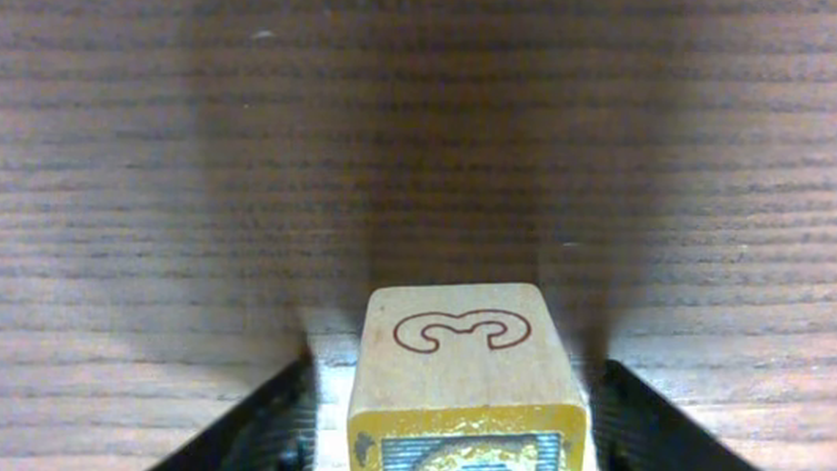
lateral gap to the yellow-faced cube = right 0.3cm
